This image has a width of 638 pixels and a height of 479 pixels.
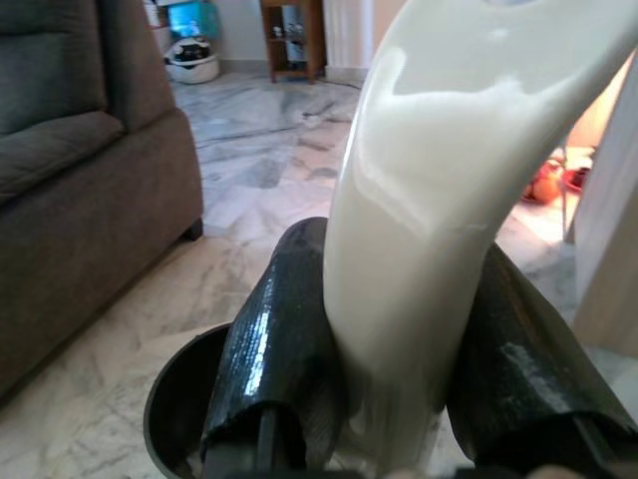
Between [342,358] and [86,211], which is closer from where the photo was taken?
[342,358]

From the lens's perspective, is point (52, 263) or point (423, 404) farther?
point (52, 263)

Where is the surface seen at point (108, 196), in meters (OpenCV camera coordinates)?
(-0.520, -0.092, 0.991)

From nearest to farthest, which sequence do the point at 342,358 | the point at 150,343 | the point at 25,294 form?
the point at 342,358, the point at 25,294, the point at 150,343

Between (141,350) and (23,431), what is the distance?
0.287 metres

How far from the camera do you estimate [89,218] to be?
3.149 ft

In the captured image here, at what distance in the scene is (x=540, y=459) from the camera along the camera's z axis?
0.076 metres

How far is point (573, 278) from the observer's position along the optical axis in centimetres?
110.7

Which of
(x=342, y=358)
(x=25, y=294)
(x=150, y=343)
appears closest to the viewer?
(x=342, y=358)

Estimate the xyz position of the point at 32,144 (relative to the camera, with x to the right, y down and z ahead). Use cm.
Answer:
(-61.7, -19.2, 86.7)

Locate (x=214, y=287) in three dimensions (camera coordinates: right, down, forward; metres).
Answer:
(-0.320, 0.165, 1.234)

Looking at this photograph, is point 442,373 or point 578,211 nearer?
point 442,373

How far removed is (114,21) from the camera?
0.954 meters

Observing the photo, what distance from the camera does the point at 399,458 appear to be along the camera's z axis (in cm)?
7.3

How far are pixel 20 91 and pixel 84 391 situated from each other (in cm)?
72.3

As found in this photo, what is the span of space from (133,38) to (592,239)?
3.944 feet

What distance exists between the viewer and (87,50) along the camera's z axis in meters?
0.918

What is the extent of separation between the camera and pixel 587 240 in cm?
97.7

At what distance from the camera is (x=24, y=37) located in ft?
2.922

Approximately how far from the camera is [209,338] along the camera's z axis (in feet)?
2.439

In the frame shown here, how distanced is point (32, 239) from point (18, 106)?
1.064ft

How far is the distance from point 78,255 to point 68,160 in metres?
0.225

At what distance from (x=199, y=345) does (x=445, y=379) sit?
73.5 centimetres
